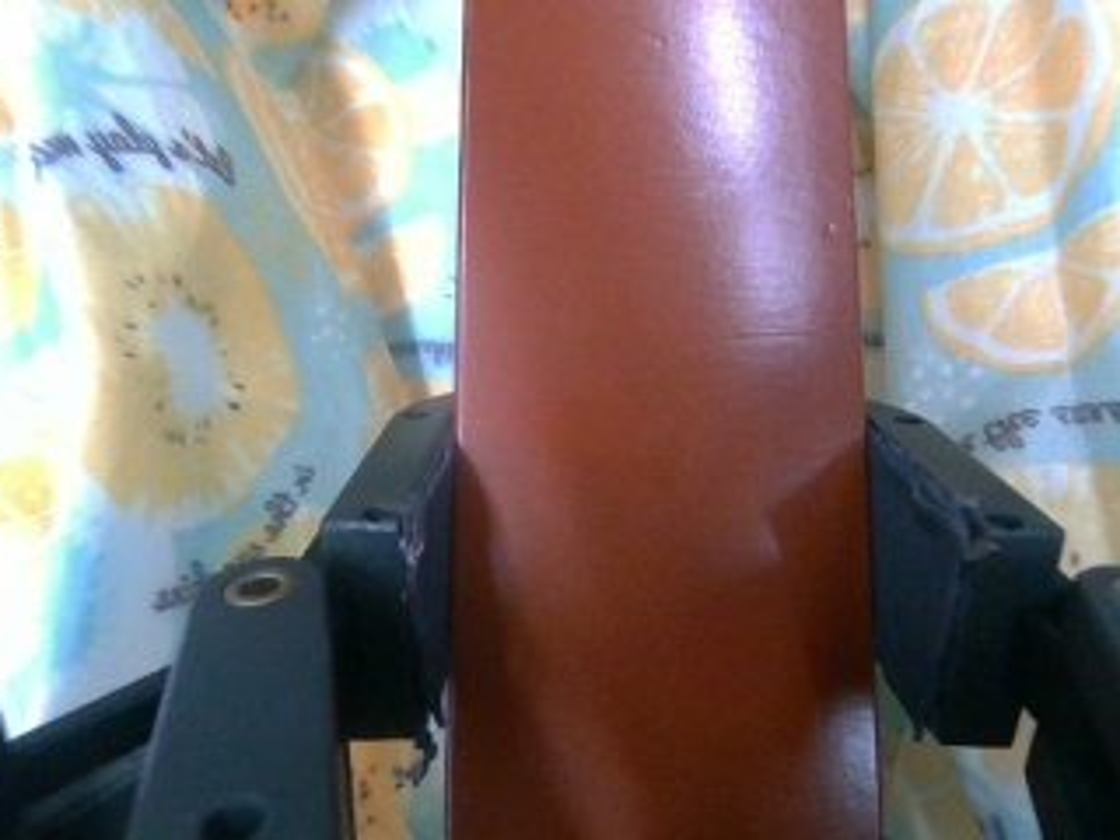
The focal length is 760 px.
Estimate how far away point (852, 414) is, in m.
0.09
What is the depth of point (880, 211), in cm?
13.9
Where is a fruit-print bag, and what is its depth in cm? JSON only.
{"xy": [134, 351], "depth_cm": 9.9}
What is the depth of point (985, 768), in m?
0.10
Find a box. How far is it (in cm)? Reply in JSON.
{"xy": [659, 435], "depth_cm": 8.5}
